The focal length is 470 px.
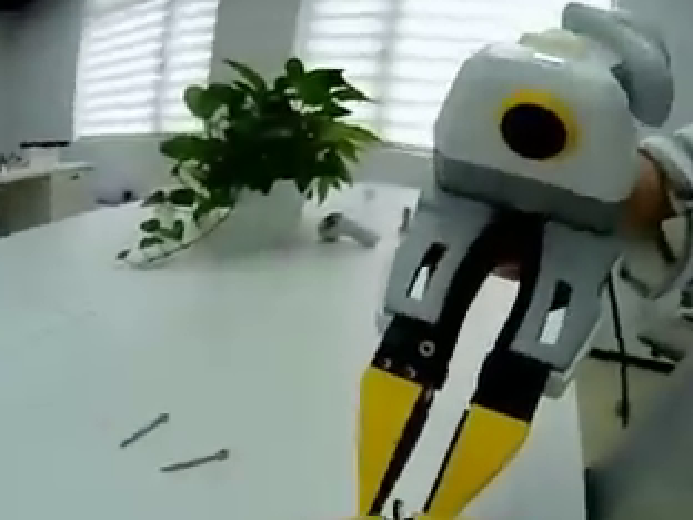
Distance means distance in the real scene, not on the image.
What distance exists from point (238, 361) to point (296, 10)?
2640 mm

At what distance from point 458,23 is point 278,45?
1073 millimetres

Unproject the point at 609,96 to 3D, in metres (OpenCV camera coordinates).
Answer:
(0.081, -0.054, 0.125)

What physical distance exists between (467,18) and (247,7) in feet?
4.571

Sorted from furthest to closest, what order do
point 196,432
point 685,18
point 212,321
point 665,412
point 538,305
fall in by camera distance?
point 685,18
point 212,321
point 196,432
point 665,412
point 538,305

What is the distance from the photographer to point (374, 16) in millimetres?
2367

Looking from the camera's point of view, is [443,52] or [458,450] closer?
[458,450]

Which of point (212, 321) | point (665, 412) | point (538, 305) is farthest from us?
point (212, 321)

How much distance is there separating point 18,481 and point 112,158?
367.0cm

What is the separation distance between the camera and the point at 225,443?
12.95 inches

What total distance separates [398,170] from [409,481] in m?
2.232

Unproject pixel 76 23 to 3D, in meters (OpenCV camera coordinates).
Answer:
(-2.524, -2.237, 3.405)

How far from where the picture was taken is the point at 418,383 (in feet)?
0.489

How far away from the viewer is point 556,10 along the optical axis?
6.525ft

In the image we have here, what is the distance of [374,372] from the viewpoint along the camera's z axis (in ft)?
0.505

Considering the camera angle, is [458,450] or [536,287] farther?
[536,287]

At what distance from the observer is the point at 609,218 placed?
0.512ft

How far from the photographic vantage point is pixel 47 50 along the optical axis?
3.607 metres

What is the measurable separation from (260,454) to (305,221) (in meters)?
0.863

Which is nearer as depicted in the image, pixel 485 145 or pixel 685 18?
pixel 485 145

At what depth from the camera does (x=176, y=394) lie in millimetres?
388

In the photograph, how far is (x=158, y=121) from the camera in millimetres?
3163

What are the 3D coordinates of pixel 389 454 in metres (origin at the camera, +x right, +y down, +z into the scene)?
(0.013, 0.062, 0.139)
